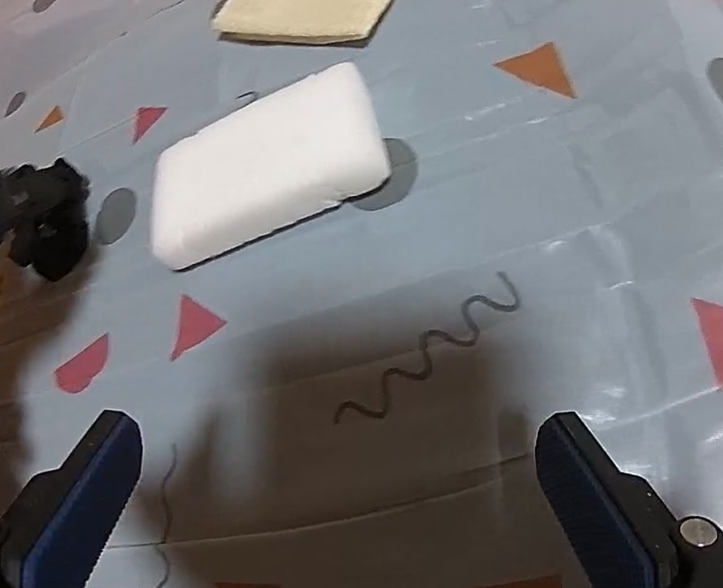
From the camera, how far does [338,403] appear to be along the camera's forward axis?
0.171 metres

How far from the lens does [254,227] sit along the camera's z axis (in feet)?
0.650

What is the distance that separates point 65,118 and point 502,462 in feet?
1.078

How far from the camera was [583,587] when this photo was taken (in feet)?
0.405

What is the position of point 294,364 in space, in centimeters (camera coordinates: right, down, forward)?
(-2.2, 2.4, 18.2)

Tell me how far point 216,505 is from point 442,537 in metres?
0.077

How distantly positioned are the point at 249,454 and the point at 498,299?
95 mm

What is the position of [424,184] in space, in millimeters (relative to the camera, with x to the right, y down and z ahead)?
(22, -38, 187)

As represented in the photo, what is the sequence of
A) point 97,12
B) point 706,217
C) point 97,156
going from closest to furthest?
point 706,217 < point 97,156 < point 97,12

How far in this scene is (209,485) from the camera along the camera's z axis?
176mm

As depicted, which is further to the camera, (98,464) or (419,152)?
(419,152)

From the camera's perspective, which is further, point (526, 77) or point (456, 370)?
point (526, 77)

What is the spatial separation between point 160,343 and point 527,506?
149 mm

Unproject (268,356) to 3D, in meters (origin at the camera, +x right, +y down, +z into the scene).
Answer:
(-0.032, 0.022, 0.187)

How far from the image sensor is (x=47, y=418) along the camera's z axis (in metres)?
0.217

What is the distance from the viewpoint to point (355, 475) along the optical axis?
0.160m

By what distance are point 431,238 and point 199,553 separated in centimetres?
13.4

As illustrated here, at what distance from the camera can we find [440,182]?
0.607 feet

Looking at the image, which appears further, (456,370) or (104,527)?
(456,370)

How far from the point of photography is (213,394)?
18.9 centimetres

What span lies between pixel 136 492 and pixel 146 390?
4.1cm

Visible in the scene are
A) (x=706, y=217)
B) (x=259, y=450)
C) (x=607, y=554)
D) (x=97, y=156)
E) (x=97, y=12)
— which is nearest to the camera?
(x=607, y=554)

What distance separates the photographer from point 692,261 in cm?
14.1
